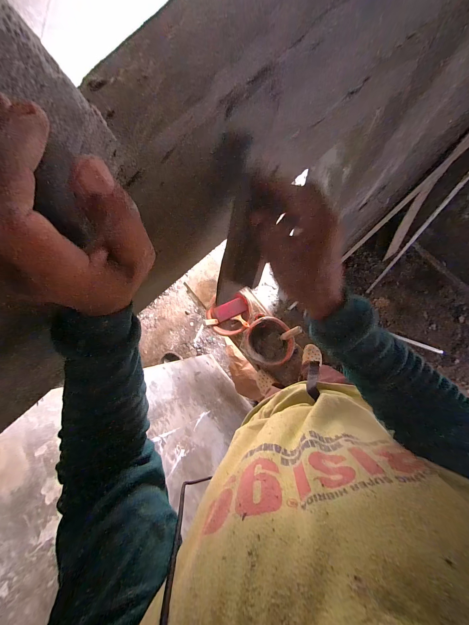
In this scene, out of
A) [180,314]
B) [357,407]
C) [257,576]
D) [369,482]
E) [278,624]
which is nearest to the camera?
[278,624]

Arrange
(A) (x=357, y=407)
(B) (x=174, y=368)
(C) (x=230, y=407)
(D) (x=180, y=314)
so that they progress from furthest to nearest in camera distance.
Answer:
(D) (x=180, y=314) > (C) (x=230, y=407) > (B) (x=174, y=368) > (A) (x=357, y=407)

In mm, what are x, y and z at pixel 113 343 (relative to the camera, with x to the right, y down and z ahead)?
(-149, 39, 291)

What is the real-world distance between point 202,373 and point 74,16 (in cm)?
177.9

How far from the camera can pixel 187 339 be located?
7.485 feet

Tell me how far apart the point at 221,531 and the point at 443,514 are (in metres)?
0.177

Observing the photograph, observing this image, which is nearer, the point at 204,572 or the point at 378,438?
the point at 204,572

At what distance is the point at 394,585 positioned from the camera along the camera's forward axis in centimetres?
14.2

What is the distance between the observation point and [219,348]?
2.247 meters

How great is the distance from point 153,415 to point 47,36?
151.5cm

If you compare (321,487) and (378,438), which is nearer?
(321,487)

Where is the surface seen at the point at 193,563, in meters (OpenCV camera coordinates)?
(-0.035, 0.214, 0.202)

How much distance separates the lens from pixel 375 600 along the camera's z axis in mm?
138

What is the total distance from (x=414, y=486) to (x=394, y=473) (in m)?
0.020

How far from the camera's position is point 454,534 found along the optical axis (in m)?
0.157

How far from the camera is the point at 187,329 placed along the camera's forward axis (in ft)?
7.520

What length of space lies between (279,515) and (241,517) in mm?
36

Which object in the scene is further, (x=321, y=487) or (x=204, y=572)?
(x=321, y=487)

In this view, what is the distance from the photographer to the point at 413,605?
133mm

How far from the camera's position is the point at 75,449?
25.9cm

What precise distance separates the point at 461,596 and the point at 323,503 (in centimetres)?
8.9

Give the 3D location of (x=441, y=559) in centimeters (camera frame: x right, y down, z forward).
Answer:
(12.8, 15.3, 14.7)

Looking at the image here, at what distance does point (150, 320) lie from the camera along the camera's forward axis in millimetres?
2309
